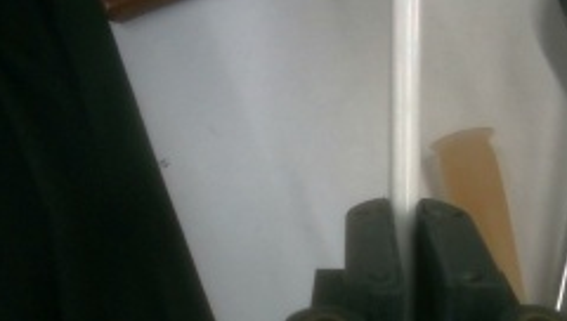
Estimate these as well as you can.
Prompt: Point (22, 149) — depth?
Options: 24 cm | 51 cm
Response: 24 cm

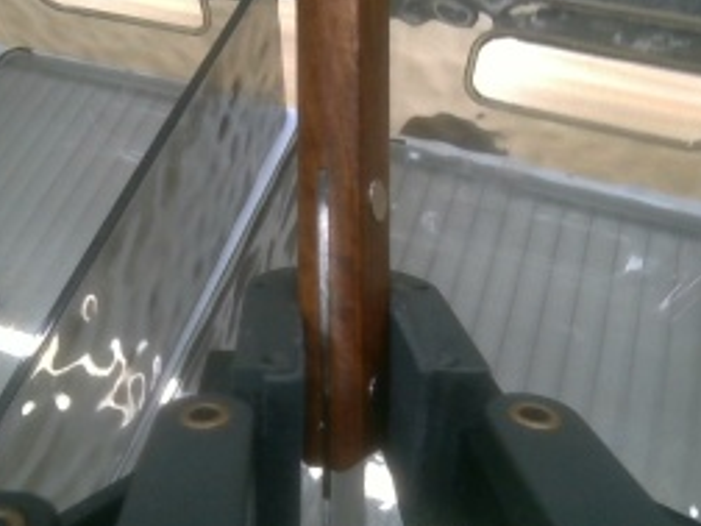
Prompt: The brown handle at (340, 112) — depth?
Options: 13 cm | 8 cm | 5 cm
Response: 8 cm

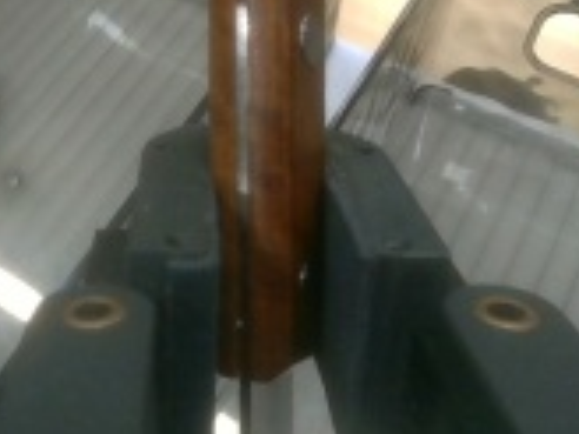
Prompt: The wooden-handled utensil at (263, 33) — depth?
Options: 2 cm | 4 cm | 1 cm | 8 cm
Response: 8 cm

